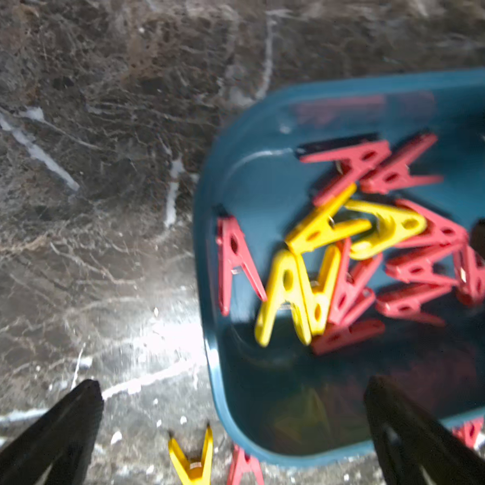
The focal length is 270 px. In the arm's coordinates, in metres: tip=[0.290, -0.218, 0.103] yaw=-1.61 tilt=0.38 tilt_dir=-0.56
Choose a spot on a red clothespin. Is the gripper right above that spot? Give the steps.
Red clothespin: pixel (233, 246)
Where the gripper would land: (221, 356)
Error right in the picture: about 0.017 m
Error up in the picture: about 0.034 m
Picture right, in the arm's axes = (cos(yaw), sin(yaw)) = (cos(-1.61), sin(-1.61)) = (-0.039, -0.999)
Picture up, in the arm's axes = (-sin(yaw), cos(yaw)) = (0.999, -0.039)
Move = error right * picture right + error up * picture up = 0.017 * (-0.039, -0.999) + 0.034 * (0.999, -0.039) = (0.033, -0.018) m
Goal = tip + move = (0.290, -0.218) + (0.033, -0.018) = (0.323, -0.236) m
Length of the move = sqrt(0.033^2 + (-0.018)^2) = 0.038 m
Lined up (within 0.02 m)? 0.038 >= 0.02, so no
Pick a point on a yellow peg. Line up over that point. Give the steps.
Yellow peg: pixel (399, 223)
Where the gripper would land: (221, 356)
Error right in the picture: about 0.127 m
Error up in the picture: about 0.045 m
Picture right, in the arm's axes = (cos(yaw), sin(yaw)) = (cos(-1.61), sin(-1.61)) = (-0.039, -0.999)
Picture up, in the arm's axes = (-sin(yaw), cos(yaw)) = (0.999, -0.039)
Move = error right * picture right + error up * picture up = 0.127 * (-0.039, -0.999) + 0.045 * (0.999, -0.039) = (0.040, -0.129) m
Goal = tip + move = (0.290, -0.218) + (0.040, -0.129) = (0.330, -0.347) m
Length of the move = sqrt(0.040^2 + (-0.129)^2) = 0.135 m
Lined up to begin with (within 0.02 m)? 0.135 >= 0.02, so no
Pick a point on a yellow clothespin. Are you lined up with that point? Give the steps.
Yellow clothespin: pixel (192, 470)
Where the gripper would land: (221, 356)
Error right in the picture: about -0.010 m
Error up in the picture: about -0.115 m
Picture right, in the arm's axes = (cos(yaw), sin(yaw)) = (cos(-1.61), sin(-1.61)) = (-0.039, -0.999)
Picture up, in the arm's axes = (-sin(yaw), cos(yaw)) = (0.999, -0.039)
Move = error right * picture right + error up * picture up = -0.010 * (-0.039, -0.999) + (-0.115) * (0.999, -0.039) = (-0.114, 0.014) m
Goal = tip + move = (0.290, -0.218) + (-0.114, 0.014) = (0.176, -0.204) m
Length of the move = sqrt((-0.114)^2 + 0.014^2) = 0.115 m
Lined up (within 0.02 m)? 0.115 >= 0.02, so no
